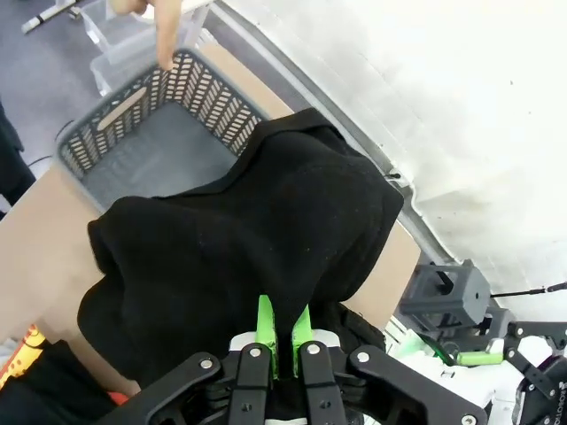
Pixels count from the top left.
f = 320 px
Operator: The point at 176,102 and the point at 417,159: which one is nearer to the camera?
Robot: the point at 176,102
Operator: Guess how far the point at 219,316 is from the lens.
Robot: approx. 148 mm
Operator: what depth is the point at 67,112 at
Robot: approx. 1170 mm
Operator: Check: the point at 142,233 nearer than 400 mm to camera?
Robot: yep
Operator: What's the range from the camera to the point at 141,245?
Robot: approx. 166 mm
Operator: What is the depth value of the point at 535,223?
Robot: approx. 1402 mm
